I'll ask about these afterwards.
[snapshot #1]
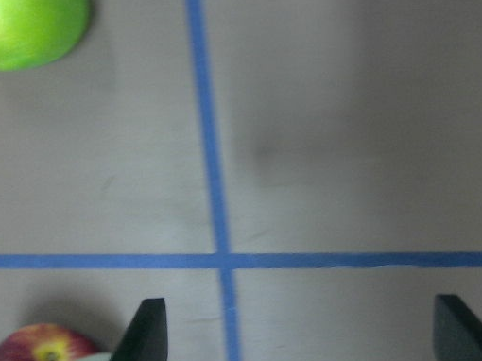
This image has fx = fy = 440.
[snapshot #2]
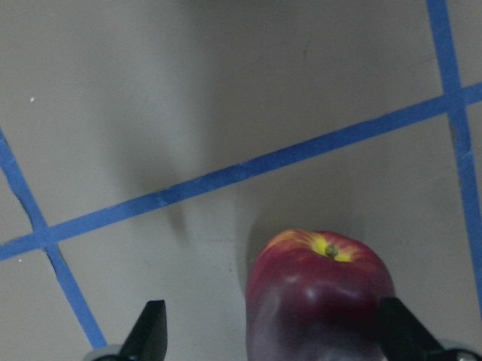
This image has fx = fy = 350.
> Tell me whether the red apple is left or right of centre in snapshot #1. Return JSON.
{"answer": "left"}
